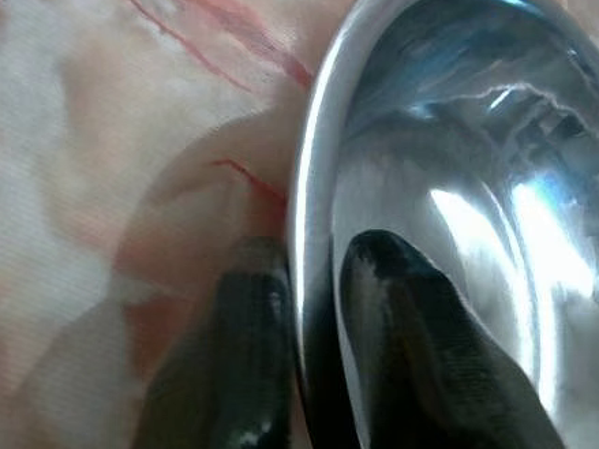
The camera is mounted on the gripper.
I'd like the distance from the camera to the spot at pixel column 560, row 395. Round it. -> 19 cm
What's the as-the-crow-flies distance from the spot at pixel column 560, row 395 to the spot at pixel column 193, row 113? Round it. -> 15 cm
Let me know the depth of the spot at pixel column 193, row 113. Round it. -> 14 cm
what is distance of the spot at pixel column 566, row 0 to the camera
Round it. -> 29 cm
Estimate the distance from the camera to the spot at pixel column 287, row 247. Round it. -> 9 cm
